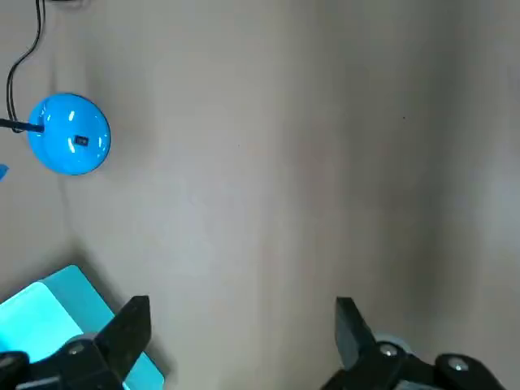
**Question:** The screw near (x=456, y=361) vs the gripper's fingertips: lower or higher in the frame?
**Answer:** The screw near (x=456, y=361) is lower in the frame.

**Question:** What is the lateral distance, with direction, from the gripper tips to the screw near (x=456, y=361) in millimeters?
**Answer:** 65 mm right, approximately.

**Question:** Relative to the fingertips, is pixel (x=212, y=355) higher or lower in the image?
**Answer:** Pixel (x=212, y=355) is lower in the image.

